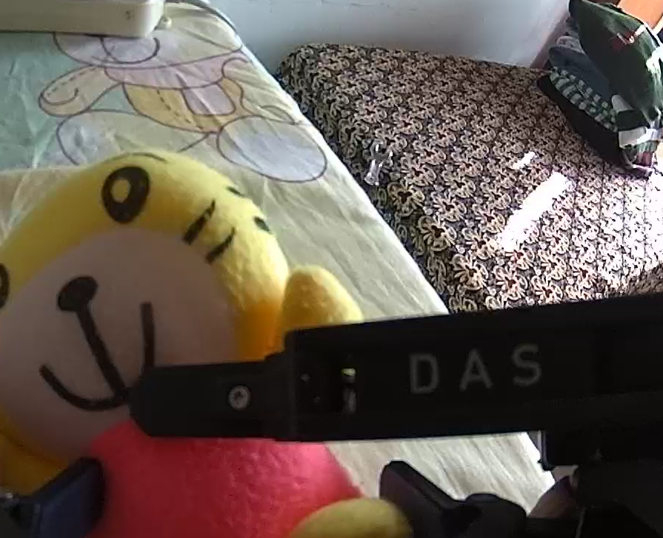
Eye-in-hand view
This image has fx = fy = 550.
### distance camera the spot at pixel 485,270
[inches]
About 20.9 inches

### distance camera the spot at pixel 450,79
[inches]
About 30.0 inches

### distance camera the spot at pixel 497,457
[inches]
About 9.9 inches

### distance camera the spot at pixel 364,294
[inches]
About 11.1 inches

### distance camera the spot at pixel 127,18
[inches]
About 13.3 inches

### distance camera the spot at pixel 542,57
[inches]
About 42.2 inches

